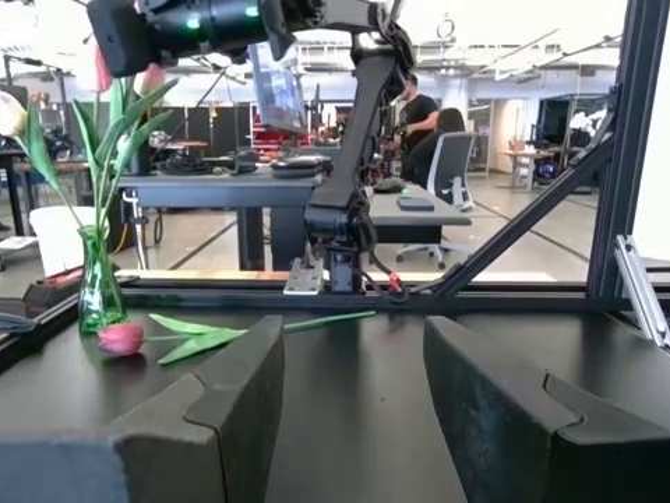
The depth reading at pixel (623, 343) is 53.3 centimeters.
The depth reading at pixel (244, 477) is 7.3 centimeters.
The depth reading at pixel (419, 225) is 101.1 centimeters.
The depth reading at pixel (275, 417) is 9.3 centimeters.
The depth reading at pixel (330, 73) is 403.4 centimeters.
